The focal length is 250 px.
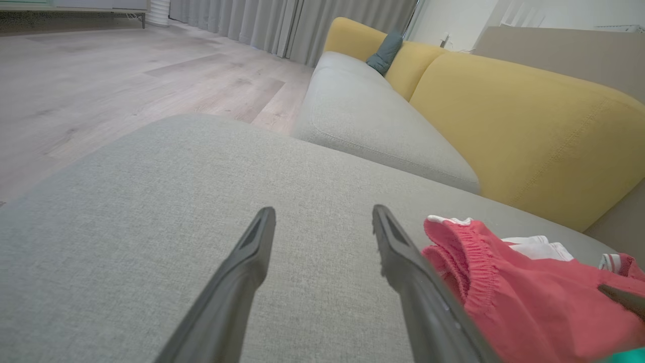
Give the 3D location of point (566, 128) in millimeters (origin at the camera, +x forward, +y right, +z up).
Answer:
(575, 596, 156)

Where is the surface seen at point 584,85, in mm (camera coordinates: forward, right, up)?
(585, 667, 271)

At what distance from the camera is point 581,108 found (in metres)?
0.559

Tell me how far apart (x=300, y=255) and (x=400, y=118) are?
0.775 m

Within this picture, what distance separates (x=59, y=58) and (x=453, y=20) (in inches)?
107.27

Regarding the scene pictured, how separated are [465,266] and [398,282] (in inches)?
6.58

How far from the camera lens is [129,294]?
6.46 inches

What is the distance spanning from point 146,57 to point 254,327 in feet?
7.191

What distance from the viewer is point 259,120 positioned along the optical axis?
141.7 cm

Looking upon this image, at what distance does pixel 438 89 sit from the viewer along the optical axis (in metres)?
1.241

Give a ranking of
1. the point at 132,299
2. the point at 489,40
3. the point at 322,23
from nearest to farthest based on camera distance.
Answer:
the point at 132,299
the point at 489,40
the point at 322,23

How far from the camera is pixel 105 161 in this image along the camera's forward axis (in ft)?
0.881

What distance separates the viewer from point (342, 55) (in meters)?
2.396

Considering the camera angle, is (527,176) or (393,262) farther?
(527,176)

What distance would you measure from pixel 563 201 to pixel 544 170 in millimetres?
115

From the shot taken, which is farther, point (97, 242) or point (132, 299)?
point (97, 242)

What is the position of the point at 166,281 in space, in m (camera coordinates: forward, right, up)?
(0.178, -0.115, -0.065)

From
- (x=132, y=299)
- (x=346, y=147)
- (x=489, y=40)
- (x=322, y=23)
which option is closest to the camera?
(x=132, y=299)

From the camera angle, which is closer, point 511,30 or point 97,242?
point 97,242

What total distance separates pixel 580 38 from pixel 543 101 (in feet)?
1.926

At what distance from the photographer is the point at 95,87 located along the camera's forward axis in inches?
44.14

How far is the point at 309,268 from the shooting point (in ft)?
0.722

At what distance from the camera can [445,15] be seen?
2173mm
